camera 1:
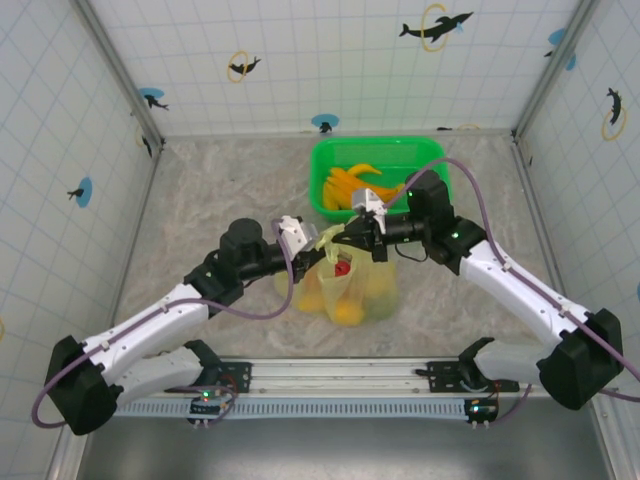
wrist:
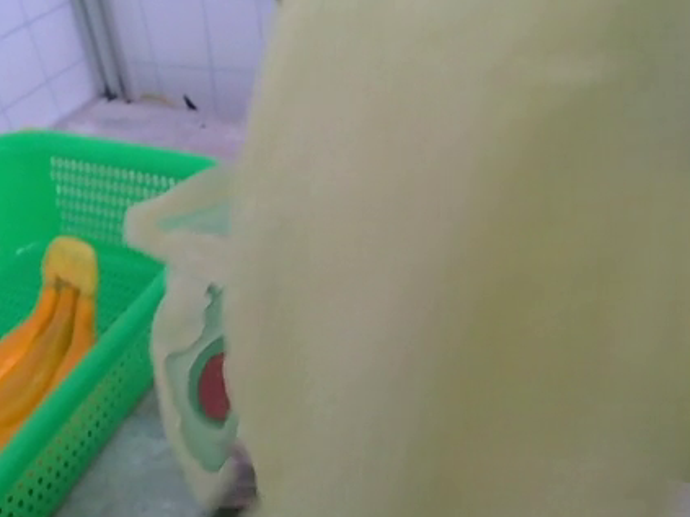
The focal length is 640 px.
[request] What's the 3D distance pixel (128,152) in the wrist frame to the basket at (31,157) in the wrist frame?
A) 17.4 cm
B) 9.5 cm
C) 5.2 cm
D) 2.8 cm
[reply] B
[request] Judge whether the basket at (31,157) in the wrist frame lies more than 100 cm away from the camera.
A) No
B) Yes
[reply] A
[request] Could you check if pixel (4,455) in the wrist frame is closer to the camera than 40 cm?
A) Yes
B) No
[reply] A
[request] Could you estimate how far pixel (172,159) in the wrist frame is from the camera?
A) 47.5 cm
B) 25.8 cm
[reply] A
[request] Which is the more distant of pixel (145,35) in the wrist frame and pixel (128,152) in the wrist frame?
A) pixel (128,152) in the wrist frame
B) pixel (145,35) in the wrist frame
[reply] B
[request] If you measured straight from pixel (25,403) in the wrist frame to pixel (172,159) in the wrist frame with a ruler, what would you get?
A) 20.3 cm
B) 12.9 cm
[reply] A
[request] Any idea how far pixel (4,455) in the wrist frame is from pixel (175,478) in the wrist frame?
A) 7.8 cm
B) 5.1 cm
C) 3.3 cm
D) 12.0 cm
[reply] D
